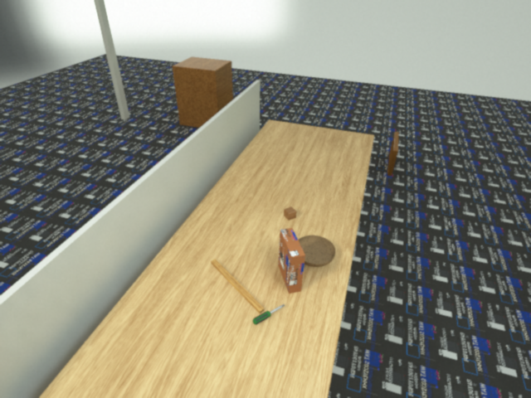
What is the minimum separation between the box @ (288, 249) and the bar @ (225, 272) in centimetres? Roughly 9.5 centimeters
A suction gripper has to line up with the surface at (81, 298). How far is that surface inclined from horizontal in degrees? Roughly 90°
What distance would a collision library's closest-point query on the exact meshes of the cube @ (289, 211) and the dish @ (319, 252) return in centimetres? Roughly 13.1 centimeters
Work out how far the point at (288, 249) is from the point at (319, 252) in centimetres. Roughly 23.1 centimeters
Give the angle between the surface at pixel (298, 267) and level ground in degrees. Roughly 90°
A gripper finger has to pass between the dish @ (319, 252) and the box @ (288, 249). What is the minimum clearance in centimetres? Roughly 2.4 centimeters
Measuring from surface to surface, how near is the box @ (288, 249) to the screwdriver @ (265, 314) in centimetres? Roughly 4.8 centimeters
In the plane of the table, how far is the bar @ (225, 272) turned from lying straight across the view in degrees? Roughly 50°
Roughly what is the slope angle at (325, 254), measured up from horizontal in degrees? Roughly 1°
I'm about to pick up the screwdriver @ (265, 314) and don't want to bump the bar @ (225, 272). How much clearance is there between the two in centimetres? Roughly 0.9 centimeters
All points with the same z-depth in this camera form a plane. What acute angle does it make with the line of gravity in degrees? Roughly 35°
